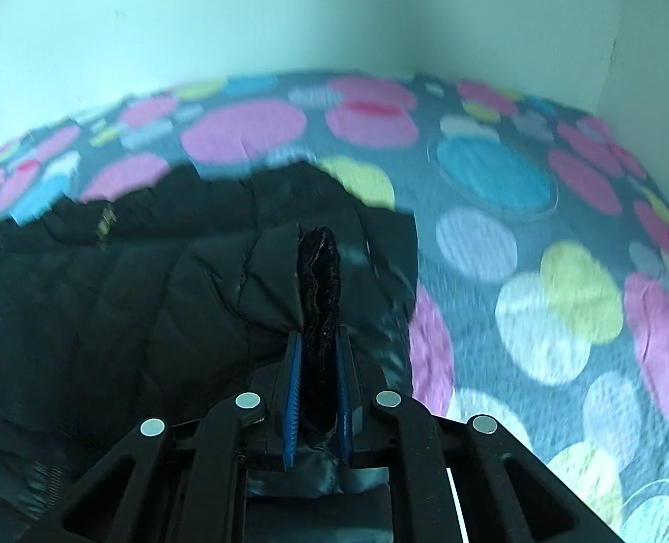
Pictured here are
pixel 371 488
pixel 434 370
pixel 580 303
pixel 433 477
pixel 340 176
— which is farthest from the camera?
pixel 340 176

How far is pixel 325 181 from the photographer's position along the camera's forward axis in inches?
9.12

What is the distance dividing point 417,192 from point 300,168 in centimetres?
11.0

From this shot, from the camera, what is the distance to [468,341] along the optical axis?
184 millimetres

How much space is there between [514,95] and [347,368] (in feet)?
2.188

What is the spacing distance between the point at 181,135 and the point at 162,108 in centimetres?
13.9

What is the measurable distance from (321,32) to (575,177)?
18.72 inches

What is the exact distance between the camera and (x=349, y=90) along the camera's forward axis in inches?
16.40

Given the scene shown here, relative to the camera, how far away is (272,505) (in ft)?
0.370

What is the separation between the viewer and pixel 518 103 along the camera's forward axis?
0.460m

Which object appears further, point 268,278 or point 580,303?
point 580,303

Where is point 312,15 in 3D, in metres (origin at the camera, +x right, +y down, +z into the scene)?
(-0.032, -0.445, 0.409)

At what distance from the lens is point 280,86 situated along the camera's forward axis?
1.394ft

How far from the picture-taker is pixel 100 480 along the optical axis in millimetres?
39

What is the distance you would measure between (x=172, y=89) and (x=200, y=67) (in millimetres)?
68

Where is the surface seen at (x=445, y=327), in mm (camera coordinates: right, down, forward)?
(72, 37, 191)

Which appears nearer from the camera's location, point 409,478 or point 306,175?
point 409,478

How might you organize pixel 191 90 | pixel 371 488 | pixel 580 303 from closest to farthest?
pixel 371 488
pixel 580 303
pixel 191 90

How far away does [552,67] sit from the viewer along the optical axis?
461mm

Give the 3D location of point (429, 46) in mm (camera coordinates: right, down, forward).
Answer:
(186, -423, 459)

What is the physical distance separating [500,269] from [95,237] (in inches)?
13.05

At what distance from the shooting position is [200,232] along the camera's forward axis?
0.677 ft

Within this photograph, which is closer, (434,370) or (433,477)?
(433,477)
